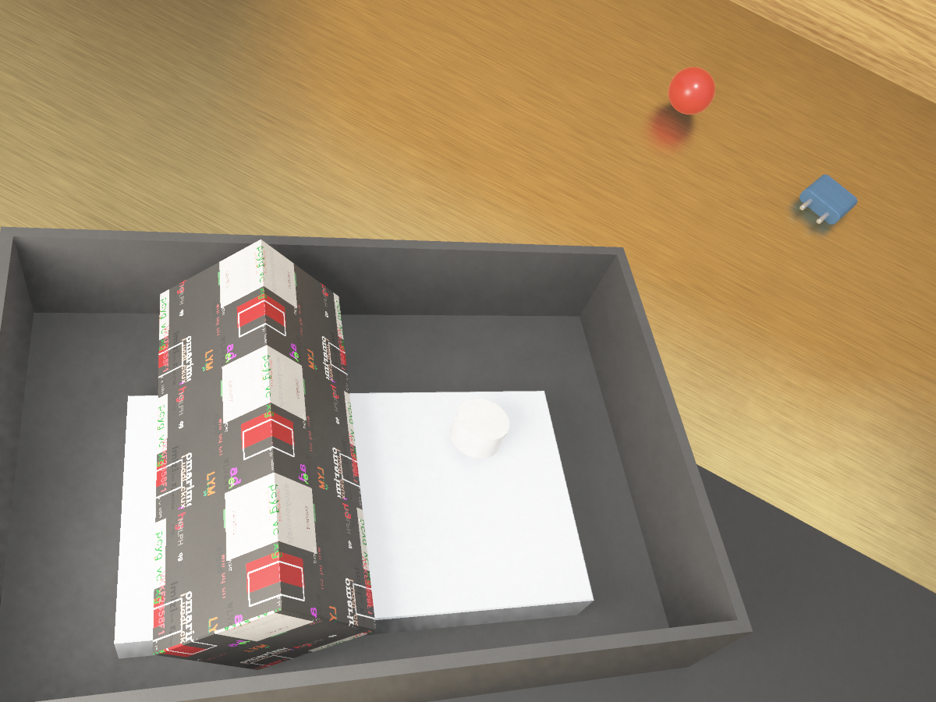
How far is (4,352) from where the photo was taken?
17.62 inches

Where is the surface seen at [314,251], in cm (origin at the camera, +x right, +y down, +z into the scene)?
(-9.4, -6.1, 52.5)

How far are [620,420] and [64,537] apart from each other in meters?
0.34

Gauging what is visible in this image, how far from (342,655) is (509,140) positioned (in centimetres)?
45.0

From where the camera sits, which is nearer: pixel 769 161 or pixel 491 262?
pixel 491 262

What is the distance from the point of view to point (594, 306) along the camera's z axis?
2.014 feet

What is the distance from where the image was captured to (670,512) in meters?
0.52

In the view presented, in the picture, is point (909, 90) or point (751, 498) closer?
point (751, 498)

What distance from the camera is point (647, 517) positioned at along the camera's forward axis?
1.783ft

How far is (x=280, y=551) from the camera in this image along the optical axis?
1.251 ft

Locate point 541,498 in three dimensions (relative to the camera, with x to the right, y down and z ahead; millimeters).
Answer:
(44, 88, 513)

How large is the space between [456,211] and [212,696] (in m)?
0.41

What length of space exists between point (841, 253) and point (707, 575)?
40.4 centimetres

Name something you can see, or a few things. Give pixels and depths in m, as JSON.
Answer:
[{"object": "ball", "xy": [691, 90], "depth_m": 0.783}]

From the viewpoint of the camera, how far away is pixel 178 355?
1.536ft

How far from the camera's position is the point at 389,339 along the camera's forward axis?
584 millimetres

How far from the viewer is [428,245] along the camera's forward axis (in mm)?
543
